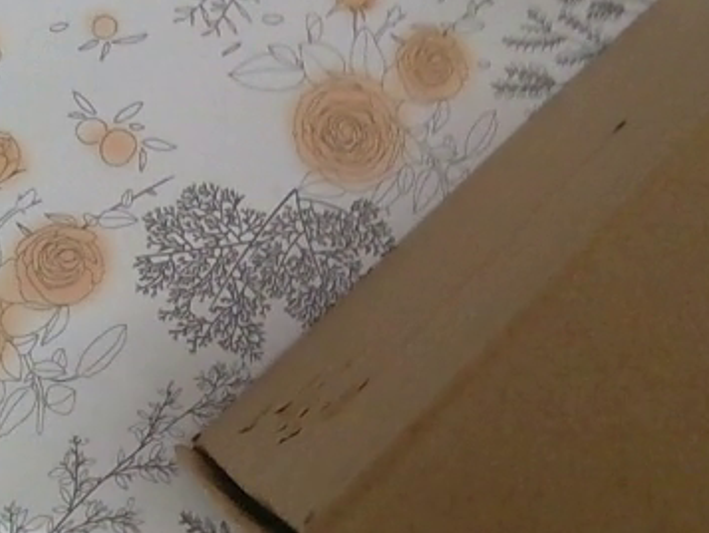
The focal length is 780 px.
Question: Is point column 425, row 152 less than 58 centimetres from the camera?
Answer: Yes

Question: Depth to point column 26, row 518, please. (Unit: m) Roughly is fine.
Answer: 0.22 metres

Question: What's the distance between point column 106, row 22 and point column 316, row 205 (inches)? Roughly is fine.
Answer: 4 inches

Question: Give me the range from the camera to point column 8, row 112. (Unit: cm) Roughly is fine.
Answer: 25 centimetres

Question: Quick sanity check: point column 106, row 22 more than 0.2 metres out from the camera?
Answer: Yes

